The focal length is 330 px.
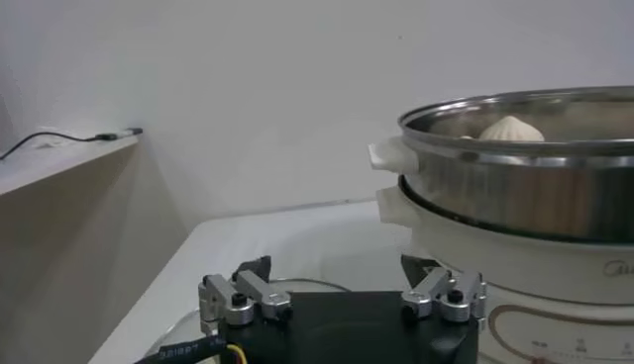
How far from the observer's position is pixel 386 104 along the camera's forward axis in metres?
0.65

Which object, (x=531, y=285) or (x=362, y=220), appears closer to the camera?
(x=531, y=285)

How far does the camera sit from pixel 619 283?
0.23 m

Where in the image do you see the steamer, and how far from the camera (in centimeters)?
(525, 187), 23.0 centimeters

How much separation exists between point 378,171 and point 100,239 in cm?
67.5

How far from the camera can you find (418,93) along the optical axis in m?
0.64

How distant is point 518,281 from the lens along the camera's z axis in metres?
0.26

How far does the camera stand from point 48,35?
62.8 centimetres

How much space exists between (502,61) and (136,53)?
71.2cm

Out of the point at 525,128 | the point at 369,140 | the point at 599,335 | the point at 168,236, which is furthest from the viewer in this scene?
the point at 168,236

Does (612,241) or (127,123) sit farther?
(127,123)

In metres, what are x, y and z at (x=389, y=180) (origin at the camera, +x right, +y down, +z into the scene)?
(0.151, -0.010, 0.705)

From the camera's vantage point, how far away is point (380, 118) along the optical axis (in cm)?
66.1

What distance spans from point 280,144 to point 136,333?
1.366ft

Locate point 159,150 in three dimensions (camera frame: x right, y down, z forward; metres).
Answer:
(-0.345, -0.074, 0.698)

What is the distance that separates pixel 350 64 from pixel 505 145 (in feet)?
1.50

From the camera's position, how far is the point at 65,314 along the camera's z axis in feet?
2.79

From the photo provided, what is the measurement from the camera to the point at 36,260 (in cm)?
79.7
